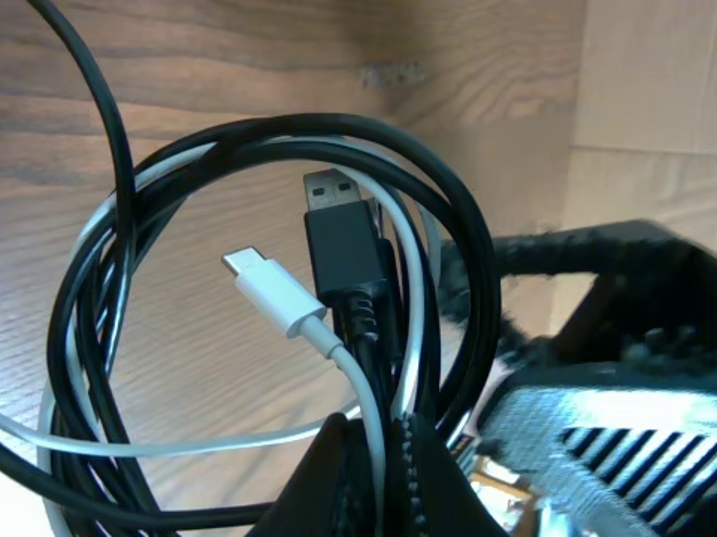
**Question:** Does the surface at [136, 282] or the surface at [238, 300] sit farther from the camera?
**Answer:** The surface at [238, 300]

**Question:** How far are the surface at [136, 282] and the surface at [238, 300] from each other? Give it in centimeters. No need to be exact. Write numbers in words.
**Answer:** Six centimetres

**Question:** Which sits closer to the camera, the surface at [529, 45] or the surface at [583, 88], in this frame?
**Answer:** The surface at [529, 45]

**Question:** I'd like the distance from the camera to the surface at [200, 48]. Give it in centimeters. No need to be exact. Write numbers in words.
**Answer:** Twenty-four centimetres

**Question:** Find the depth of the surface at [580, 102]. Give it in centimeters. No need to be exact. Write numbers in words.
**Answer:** Seventy-four centimetres

